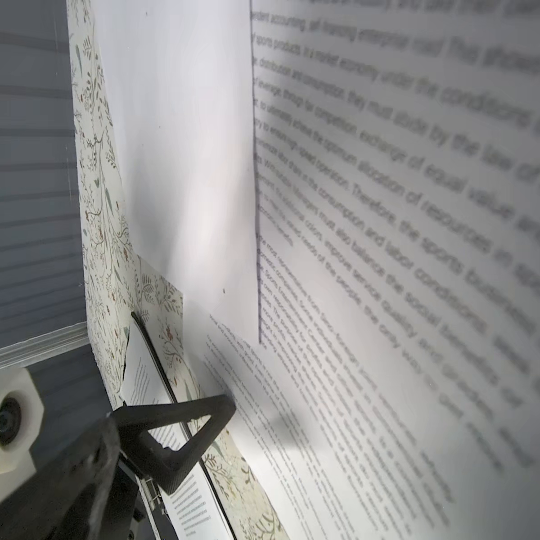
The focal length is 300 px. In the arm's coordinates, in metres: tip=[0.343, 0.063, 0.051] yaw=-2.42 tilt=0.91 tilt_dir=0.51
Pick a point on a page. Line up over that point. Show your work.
Page: pixel (475, 385)
Going straight down, the gripper lands at: (347, 379)
Offset right in the image ~ 0.040 m
Offset up in the image ~ 0.022 m
Image right, in the arm's axes = (cos(yaw), sin(yaw)) = (cos(-2.42), sin(-2.42)) = (-0.751, -0.661)
Image up, in the arm's axes = (-sin(yaw), cos(yaw)) = (0.661, -0.751)
Move = offset right * image right + offset up * image up = 0.040 * (-0.751, -0.661) + 0.022 * (0.661, -0.751) = (-0.015, -0.043) m
New position = tip + move = (0.343, 0.063) + (-0.015, -0.043) = (0.328, 0.020) m
Distance to move = sqrt((-0.015)**2 + (-0.043)**2) = 0.046 m
Lined up before the move (within 0.02 m)? 0.046 >= 0.02, so no
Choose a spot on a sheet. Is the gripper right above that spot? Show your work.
Sheet: pixel (193, 509)
Going straight down, the gripper lands at: (347, 379)
Offset right in the image ~ -0.185 m
Offset up in the image ~ -0.271 m
Image right, in the arm's axes = (cos(yaw), sin(yaw)) = (cos(-2.42), sin(-2.42)) = (-0.751, -0.661)
Image up, in the arm's axes = (-sin(yaw), cos(yaw)) = (0.661, -0.751)
Move = offset right * image right + offset up * image up = -0.185 * (-0.751, -0.661) + (-0.271) * (0.661, -0.751) = (-0.040, 0.326) m
New position = tip + move = (0.343, 0.063) + (-0.040, 0.326) = (0.303, 0.389) m
Distance to move = sqrt((-0.040)**2 + 0.326**2) = 0.328 m
Lined up (within 0.02 m)? 0.328 >= 0.02, so no
